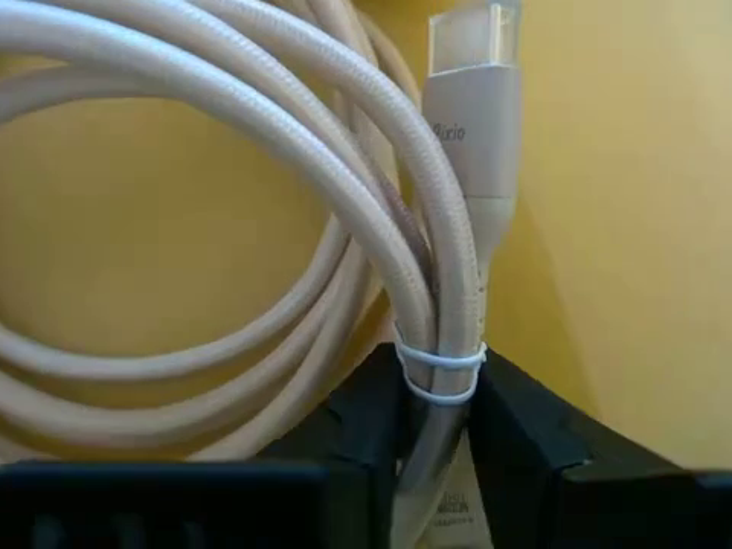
Q1. Which is further into the scene, the spot at x=397, y=296 or the spot at x=139, y=386?
A1. spot at x=139, y=386

Q2. Give the depth of the connector plug located at x=478, y=61 relative to the camera. (Unit: cm) A rough figure will do. Number only.
A2. 9

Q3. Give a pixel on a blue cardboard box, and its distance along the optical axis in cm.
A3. blue cardboard box not found

Q4. If you stretched a string from the spot at x=128, y=284 straight to the spot at x=676, y=366, how long would it be (cm)? A rough figure will do. Number only.
A4. 14

